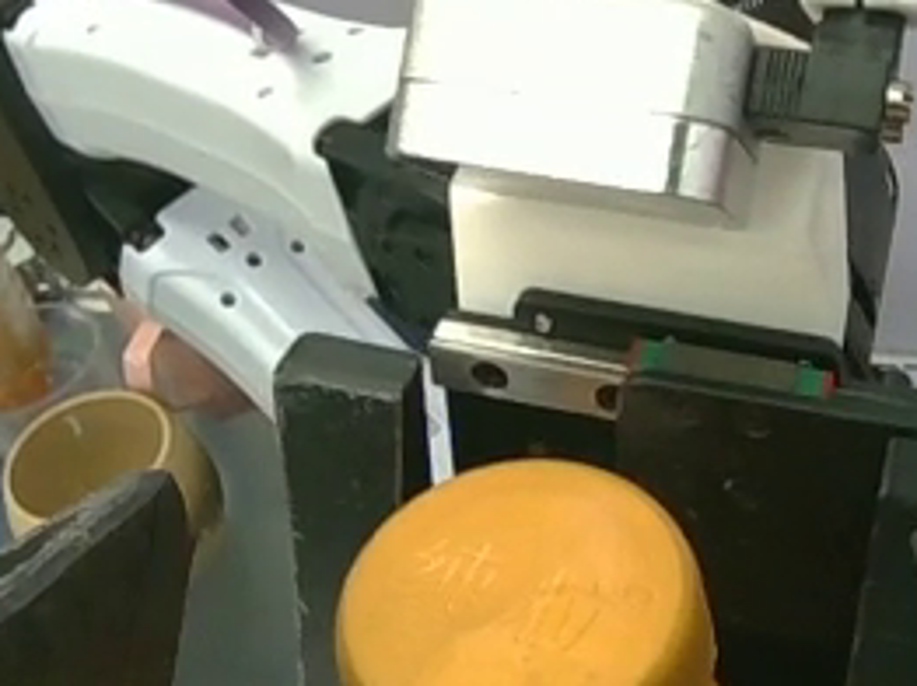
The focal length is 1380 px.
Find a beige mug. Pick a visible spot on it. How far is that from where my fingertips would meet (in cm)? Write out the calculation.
Where the fingertips would meet: at (539, 494), depth: about 14.9 cm
Beige mug: at (96, 439), depth: about 68.8 cm
Forward = object depth - fingertip depth = 68.8 - 14.9 = 53.9 cm
Right of the fingertips: about -22.9 cm
Down from the fingertips: about 4.3 cm
Straight-line distance = sqrt(forward^2 + right^2 + down^2) = sqrt(53.9^2 + (-22.9)^2 + 4.3^2) = 58.7 cm
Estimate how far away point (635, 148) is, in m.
0.160
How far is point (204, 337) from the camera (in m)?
0.505
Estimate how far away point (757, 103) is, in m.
0.166
